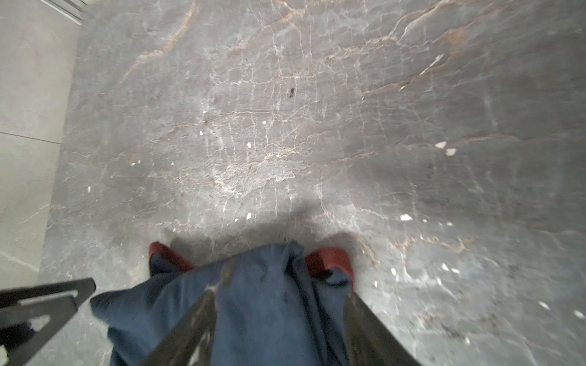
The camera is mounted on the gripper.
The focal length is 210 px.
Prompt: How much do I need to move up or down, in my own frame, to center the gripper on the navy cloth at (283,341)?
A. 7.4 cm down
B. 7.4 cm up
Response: A.

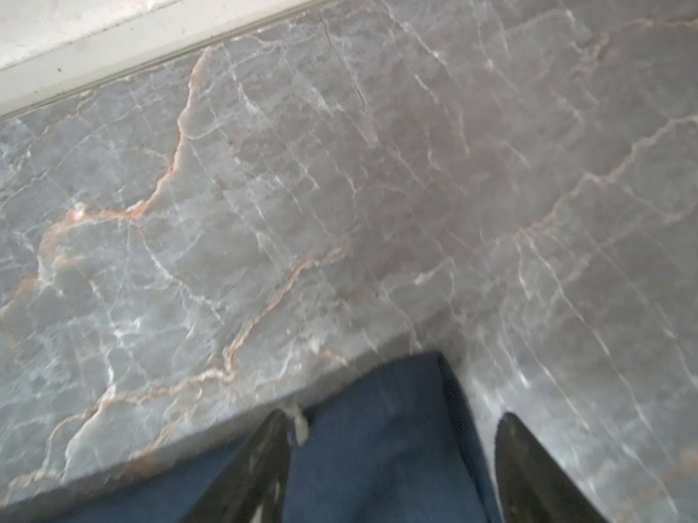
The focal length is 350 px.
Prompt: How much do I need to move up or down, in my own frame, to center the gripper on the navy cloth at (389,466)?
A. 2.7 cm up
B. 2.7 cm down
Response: B.

